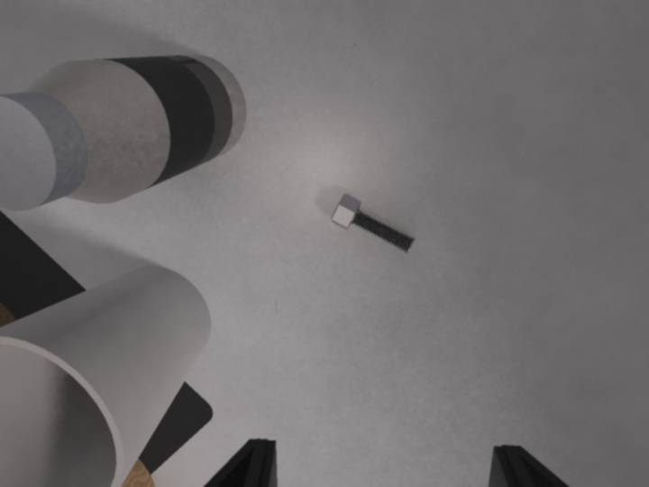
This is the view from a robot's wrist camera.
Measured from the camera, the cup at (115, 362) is 20.2 centimetres away.
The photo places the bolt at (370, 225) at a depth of 23.4 centimetres.
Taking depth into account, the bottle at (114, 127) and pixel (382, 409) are 18.3 centimetres apart.
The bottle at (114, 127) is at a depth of 16.0 centimetres.
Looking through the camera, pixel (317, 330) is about 26.7 centimetres away.
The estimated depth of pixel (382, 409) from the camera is 27.3 centimetres.
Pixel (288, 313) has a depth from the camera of 26.8 centimetres.
